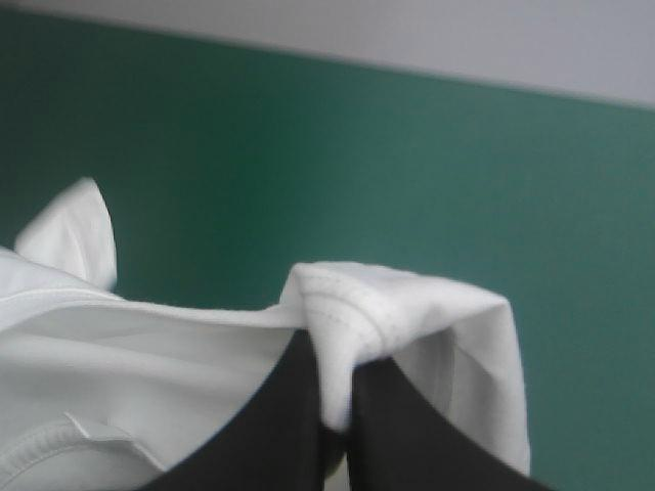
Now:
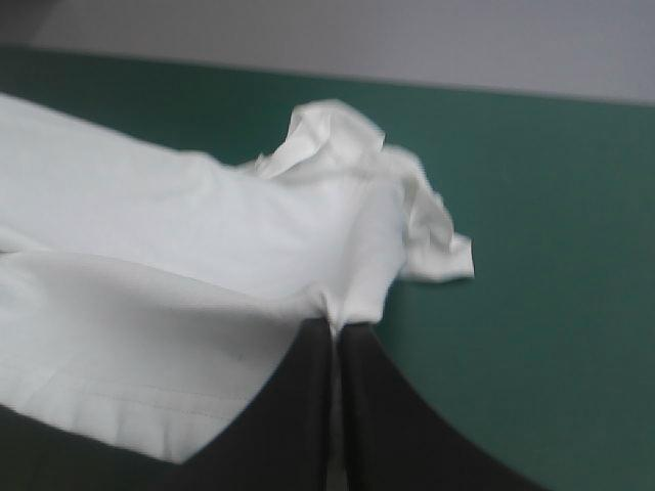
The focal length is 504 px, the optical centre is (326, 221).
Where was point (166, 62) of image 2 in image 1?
[156, 29]
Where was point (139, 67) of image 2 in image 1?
[126, 33]
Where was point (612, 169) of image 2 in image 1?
[648, 180]
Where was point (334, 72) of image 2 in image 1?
[342, 49]
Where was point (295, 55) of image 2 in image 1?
[300, 28]
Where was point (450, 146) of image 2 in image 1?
[468, 144]
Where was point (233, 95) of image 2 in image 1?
[229, 72]
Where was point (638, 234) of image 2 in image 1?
out of view
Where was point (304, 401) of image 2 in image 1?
on the gripper
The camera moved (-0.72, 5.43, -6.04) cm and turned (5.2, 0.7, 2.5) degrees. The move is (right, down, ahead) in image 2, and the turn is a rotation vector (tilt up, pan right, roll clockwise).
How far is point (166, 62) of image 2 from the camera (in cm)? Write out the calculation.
Match in image 1: (156, 29)
Lens distortion: small
Corrected for the turn = (156, 29) rotated by (-5.2, -0.7, -2.5) degrees = (147, 87)
Disparity in y = 87 − 62 = 25 px
Pixels from centre = 87 − 221 = -134 px
Depth = (focal length × move down − pixels from centre × move ahead) ÷ disparity = (504 × 5.43 − (-134) × (-6.04)) ÷ 25 = (2736.72 − 809.36) ÷ 25 = 1927.36 ÷ 25 = 77.1 cm
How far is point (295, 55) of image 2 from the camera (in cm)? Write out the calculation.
Match in image 1: (300, 28)
Lens distortion: small
Corrected for the turn = (300, 28) rotated by (-5.2, -0.7, -2.5) degrees = (288, 80)
Disparity in y = 80 − 55 = 25 px
Pixels from centre = 80 − 221 = -141 px
Depth = (focal length × move down − pixels from centre × move ahead) ÷ disparity = (504 × 5.43 − (-141) × (-6.04)) ÷ 25 = (2736.72 − 851.64) ÷ 25 = 1885.08 ÷ 25 = 75.4 cm
